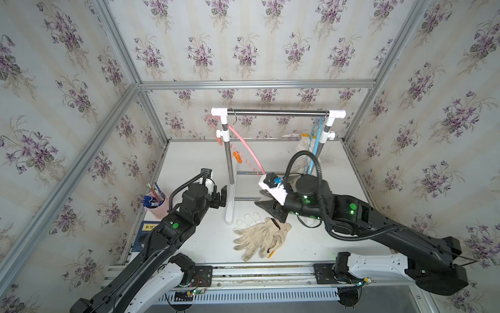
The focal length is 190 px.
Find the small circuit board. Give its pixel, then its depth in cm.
(179, 296), 71.7 cm
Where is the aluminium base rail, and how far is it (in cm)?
(279, 276), 76.3 cm
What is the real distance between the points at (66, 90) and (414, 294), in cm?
141.4
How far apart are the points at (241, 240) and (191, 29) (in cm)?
92.7
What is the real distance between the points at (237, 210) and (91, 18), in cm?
94.7
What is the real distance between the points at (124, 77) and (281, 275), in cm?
110.7
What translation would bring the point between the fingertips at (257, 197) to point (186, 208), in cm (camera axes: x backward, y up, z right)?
6.1, -2.0, -20.2
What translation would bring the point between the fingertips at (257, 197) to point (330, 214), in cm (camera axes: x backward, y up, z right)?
14.7, -0.9, 16.9
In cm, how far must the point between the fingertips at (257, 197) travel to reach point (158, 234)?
29.0
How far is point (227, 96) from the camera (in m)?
1.062
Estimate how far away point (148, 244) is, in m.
0.479
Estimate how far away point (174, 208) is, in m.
0.564
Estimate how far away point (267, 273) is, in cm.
76.7
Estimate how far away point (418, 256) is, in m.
0.416
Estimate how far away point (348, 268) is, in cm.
63.4
